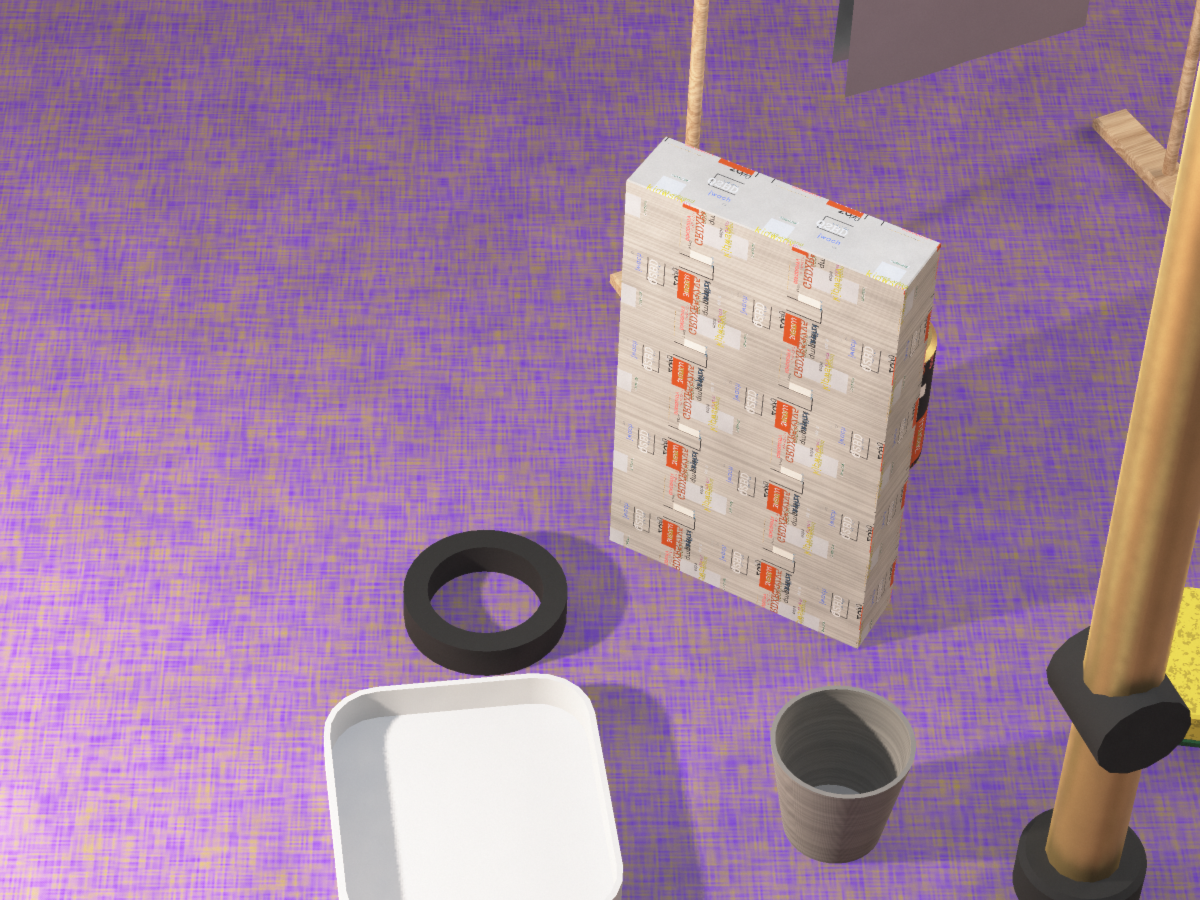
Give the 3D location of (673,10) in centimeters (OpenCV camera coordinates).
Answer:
(5.9, -35.5, 255.2)

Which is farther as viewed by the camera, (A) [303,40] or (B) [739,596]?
(A) [303,40]

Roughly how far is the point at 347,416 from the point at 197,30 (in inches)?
17.99

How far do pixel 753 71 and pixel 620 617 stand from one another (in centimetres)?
59.2

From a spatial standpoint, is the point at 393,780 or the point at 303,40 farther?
the point at 303,40

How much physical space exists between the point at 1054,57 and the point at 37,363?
2.794 ft

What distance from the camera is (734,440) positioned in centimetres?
200.7

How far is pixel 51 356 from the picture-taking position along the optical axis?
2.25m

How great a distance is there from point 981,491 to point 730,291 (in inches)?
13.34

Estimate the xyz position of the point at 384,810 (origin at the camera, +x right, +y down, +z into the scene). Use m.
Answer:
(-0.134, 0.224, 1.964)

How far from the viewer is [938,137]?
8.034 feet

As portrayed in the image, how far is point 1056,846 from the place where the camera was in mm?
1896

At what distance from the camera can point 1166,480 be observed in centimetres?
165.5

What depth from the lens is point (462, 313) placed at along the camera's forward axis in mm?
2291

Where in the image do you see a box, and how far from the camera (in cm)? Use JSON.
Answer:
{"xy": [767, 387], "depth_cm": 196.0}

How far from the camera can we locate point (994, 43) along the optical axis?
220.1cm

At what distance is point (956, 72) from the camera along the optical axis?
2506 mm
